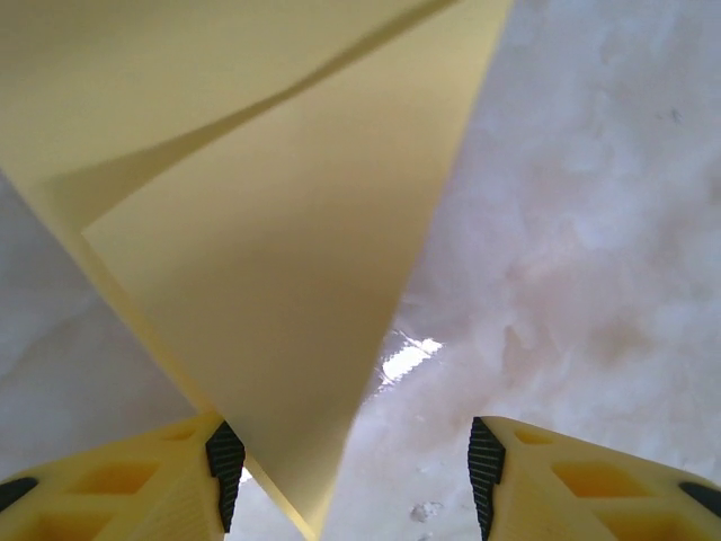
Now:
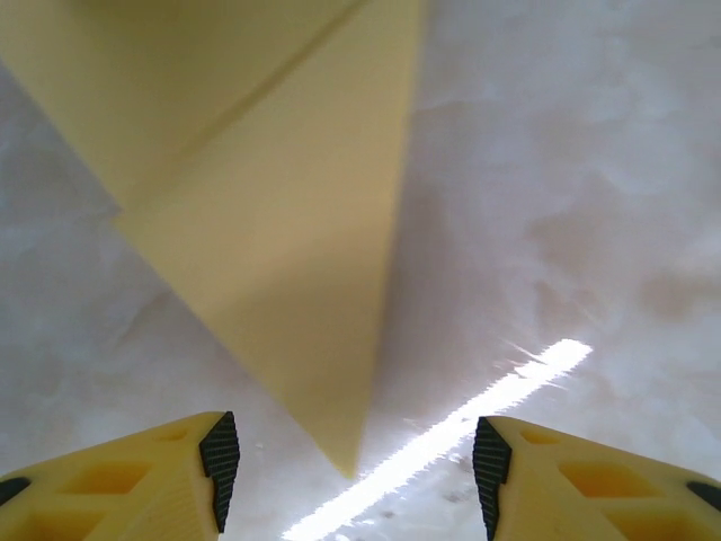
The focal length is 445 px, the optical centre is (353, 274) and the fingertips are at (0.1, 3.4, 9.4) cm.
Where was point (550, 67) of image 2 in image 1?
[545, 108]
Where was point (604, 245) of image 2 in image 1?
[566, 293]
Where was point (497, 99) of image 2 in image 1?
[494, 134]
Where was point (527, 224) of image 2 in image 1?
[505, 265]
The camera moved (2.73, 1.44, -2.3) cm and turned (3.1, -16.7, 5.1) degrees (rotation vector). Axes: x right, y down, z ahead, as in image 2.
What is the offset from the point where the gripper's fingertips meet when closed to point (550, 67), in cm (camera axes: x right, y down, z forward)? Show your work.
In image 1: (545, 108)
Lens distortion: small
Without the rotation = (545, 108) rotated by (-3.1, 16.7, -5.1) degrees = (701, 81)
Parallax in x = 701 - 550 = 151 px
Pixels from centre = 701 - 353 = 348 px
Depth = (focal length · move right - pixels from centre · move ahead) / parallax = (445 · 2.73 - 348 · (-2.3)) / 151 = (1214.85 - (-800.4)) / 151 = 2015.25 / 151 = 13.3 cm
Right of the camera ≈ 6.0 cm
Down from the camera ≈ -6.3 cm
From the fingertips = (right, down, depth) - fingertips = (6.0, -6.3, 13.3) - (0.1, 3.4, 9.4) = (5.9, -9.7, 3.9) cm
Between the fingers? no
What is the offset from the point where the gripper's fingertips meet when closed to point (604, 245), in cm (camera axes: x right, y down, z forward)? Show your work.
In image 1: (566, 293)
Lens distortion: small
Without the rotation = (566, 293) rotated by (-3.1, 16.7, -5.1) degrees = (761, 294)
Parallax in x = 761 - 604 = 157 px
Pixels from centre = 761 - 353 = 408 px
Depth = (focal length · move right - pixels from centre · move ahead) / parallax = (445 · 2.73 - 408 · (-2.3)) / 157 = (1214.85 - (-938.4)) / 157 = 2153.25 / 157 = 13.7 cm
Right of the camera = (x - centre x) · depth / focal length = (604 - 353) · 13.7 / 445 = 7.7 cm
Down from the camera = (y - centre y) · depth / focal length = (245 - 274) · 13.7 / 445 = -0.9 cm
From the fingertips = (right, down, depth) - fingertips = (7.7, -0.9, 13.7) - (0.1, 3.4, 9.4) = (7.6, -4.3, 4.3) cm
Between the fingers? no
